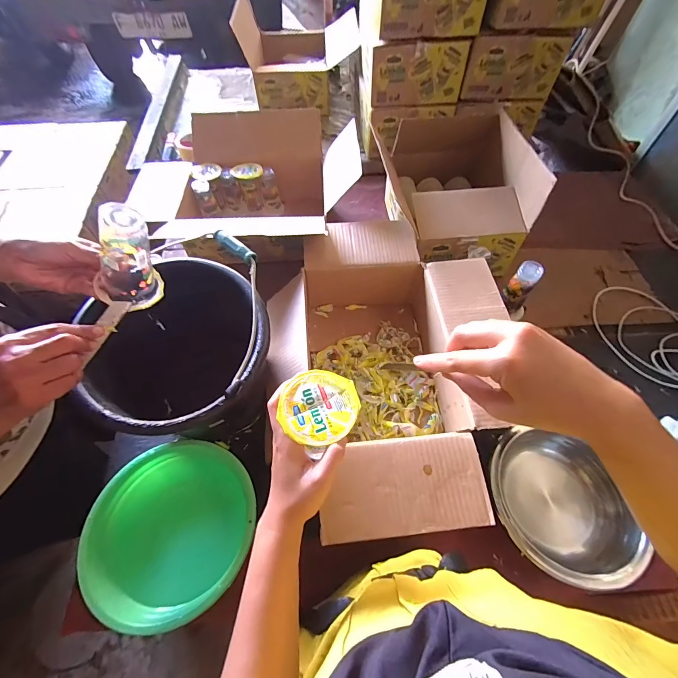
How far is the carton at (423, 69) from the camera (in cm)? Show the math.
Endpoints: (362, 70), (466, 68)
Physical size: about 28.5 cm
Size in pixels = sqrt((466 - 362)^2 + (70 - 68)^2) = 104 px
Focal length: about 340 px
Depth = focal length * physical size / size in pixels = 340 * 28.5 / 104 = 93.2 cm
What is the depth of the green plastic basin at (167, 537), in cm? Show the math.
Endpoints: (168, 442), (168, 632)
Physical size: about 27.6 cm
Size in pixels = 632 - 442 = 190 px
Depth = focal length * physical size / size in pixels = 340 * 27.6 / 190 = 49.4 cm
